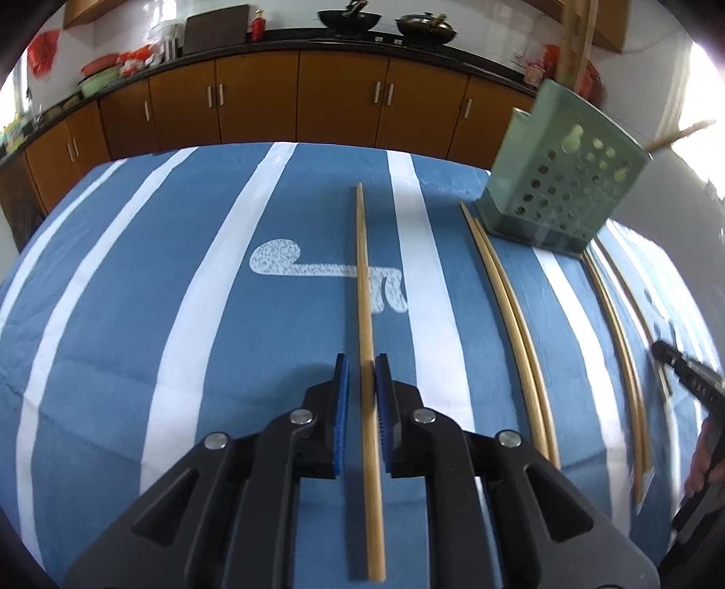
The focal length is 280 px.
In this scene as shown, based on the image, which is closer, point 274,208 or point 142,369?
point 142,369

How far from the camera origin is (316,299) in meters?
0.153

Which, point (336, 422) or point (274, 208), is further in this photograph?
point (274, 208)

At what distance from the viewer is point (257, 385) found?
11.8cm

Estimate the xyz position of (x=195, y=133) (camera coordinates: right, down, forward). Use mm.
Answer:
(-805, -782, 997)

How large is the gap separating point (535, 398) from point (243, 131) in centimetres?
139.4

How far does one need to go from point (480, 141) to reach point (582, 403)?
142.1 centimetres

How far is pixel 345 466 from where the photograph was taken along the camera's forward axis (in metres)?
0.101

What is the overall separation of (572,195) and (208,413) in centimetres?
28.9

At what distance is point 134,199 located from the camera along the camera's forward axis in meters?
0.194

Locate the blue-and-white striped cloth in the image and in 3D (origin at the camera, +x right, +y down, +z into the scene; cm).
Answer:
(181, 317), at (-10.0, 1.2, 13.2)

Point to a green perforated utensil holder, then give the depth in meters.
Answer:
(562, 181), 0.164 meters

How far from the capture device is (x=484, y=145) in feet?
3.861

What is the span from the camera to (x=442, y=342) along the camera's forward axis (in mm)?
145

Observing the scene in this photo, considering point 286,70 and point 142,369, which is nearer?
point 142,369

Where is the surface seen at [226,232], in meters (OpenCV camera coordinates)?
(-0.096, -0.045, 0.177)

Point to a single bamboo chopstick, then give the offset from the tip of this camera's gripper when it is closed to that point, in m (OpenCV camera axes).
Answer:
[363, 272], offset (0.001, -0.049, 0.036)

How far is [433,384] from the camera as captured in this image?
129 mm

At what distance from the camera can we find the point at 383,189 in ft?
0.770
